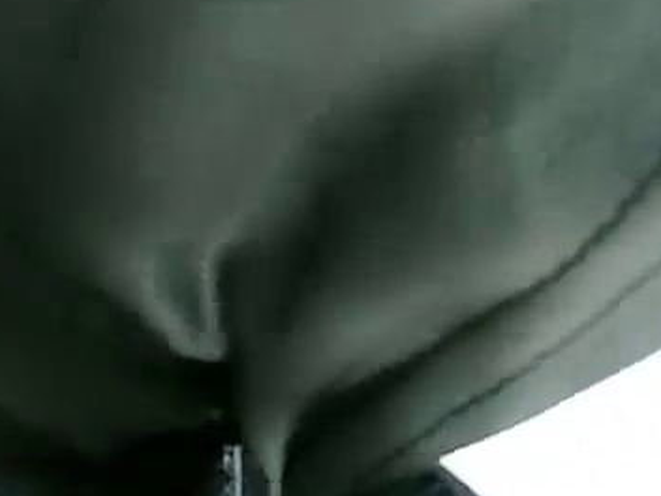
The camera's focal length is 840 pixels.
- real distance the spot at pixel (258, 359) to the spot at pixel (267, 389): 0.5 cm
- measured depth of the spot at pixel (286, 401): 12.6 cm
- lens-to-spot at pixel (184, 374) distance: 12.8 cm
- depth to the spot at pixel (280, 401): 12.7 cm
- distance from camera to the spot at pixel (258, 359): 12.5 cm
